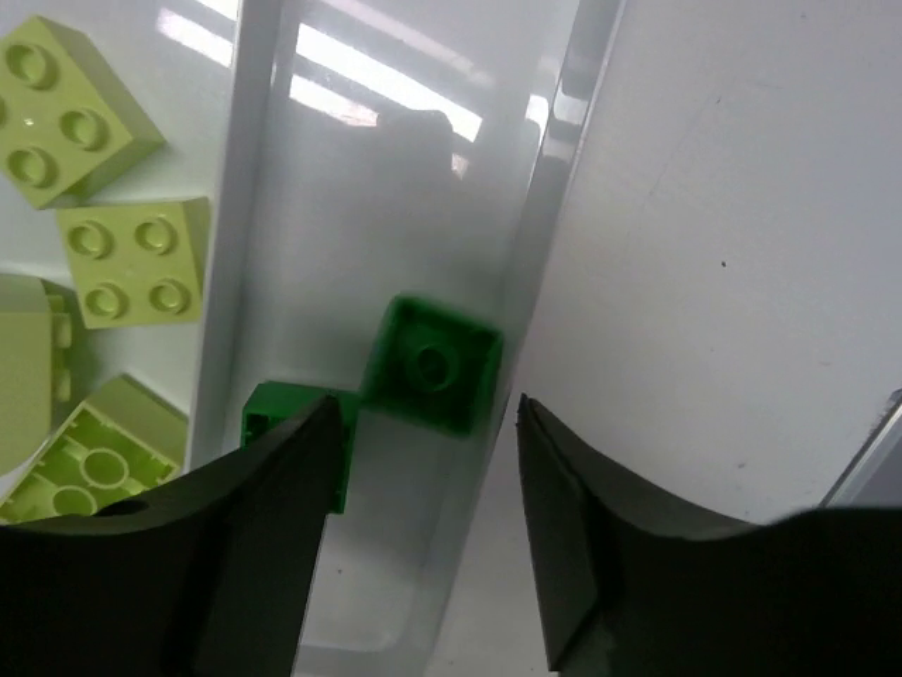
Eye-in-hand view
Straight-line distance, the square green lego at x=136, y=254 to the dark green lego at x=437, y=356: 8 cm.
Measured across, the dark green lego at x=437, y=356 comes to 4 cm.
